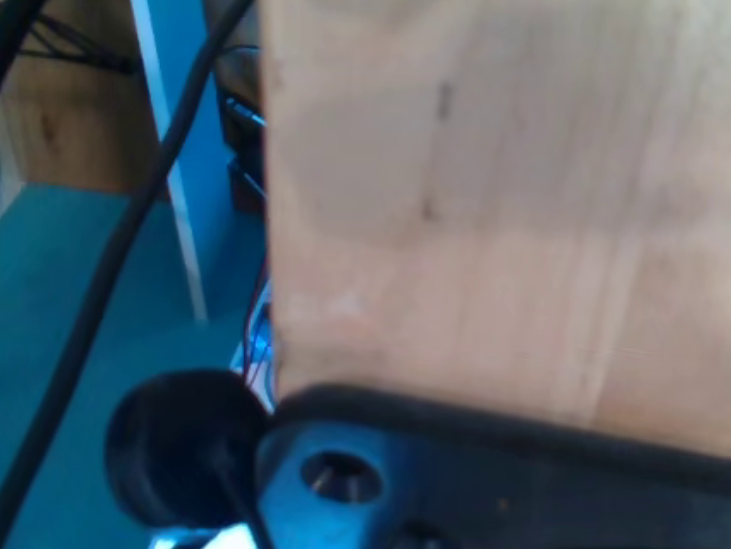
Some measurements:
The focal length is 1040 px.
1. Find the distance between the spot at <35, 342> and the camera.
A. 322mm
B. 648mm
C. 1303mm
C
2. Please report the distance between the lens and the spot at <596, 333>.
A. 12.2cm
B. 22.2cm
A
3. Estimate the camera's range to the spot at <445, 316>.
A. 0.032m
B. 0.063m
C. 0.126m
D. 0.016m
C
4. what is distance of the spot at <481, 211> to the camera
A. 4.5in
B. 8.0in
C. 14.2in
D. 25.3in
A
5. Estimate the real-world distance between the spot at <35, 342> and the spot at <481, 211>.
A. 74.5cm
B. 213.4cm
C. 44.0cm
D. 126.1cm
D
